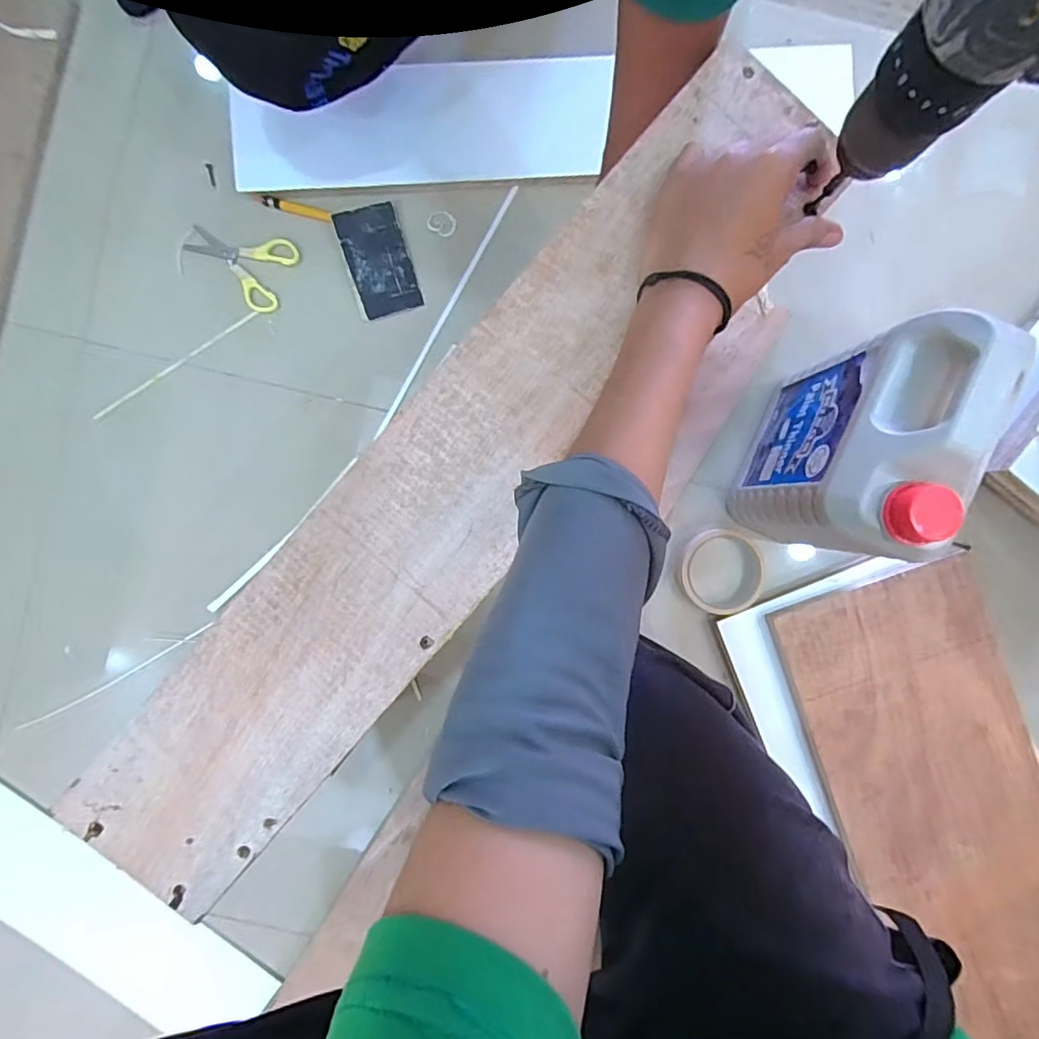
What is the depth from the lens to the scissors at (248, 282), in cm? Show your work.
Edges: (194, 225), (289, 268)
Actual span across the line of sight ≈ 11.3 cm
Span in pixels = sqrt((289 - 194)^2 + (268 - 225)^2) = 104 px
Focal length ≈ 540 px
Distance = focal length * actual span / span in pixels = 540 * 11.3 / 104 = 58.7 cm
